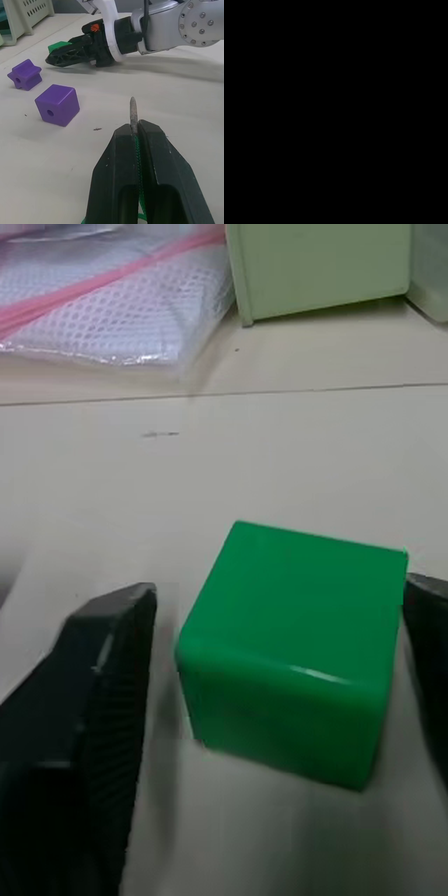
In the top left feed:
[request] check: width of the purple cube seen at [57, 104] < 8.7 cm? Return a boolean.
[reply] true
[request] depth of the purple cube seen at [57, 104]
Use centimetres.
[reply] 17.1 cm
